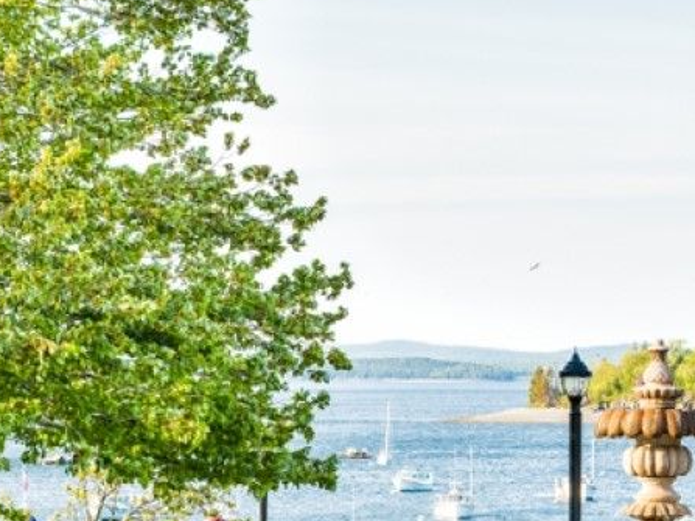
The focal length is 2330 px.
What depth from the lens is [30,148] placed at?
26171 mm

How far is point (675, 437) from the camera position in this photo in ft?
68.5

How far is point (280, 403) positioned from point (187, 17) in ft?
17.4

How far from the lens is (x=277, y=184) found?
97.8 ft

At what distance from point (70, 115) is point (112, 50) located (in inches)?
66.4

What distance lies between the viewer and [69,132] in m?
26.0

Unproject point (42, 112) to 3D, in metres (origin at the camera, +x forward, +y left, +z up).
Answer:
(25.96, 3.34, 1.62)

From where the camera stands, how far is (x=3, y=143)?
26651 millimetres

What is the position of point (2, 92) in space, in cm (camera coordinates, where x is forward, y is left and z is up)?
(2661, 387, 188)

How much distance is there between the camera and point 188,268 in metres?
26.1

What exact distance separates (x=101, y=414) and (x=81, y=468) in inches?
32.7

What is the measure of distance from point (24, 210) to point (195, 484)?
762 centimetres

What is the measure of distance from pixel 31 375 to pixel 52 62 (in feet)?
13.3

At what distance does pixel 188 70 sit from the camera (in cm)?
3013

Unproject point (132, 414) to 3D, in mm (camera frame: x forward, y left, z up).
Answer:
(24957, 2279, -1640)

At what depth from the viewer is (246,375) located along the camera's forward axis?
27124mm

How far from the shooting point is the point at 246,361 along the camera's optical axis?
27146 millimetres

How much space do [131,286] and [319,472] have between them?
4350mm
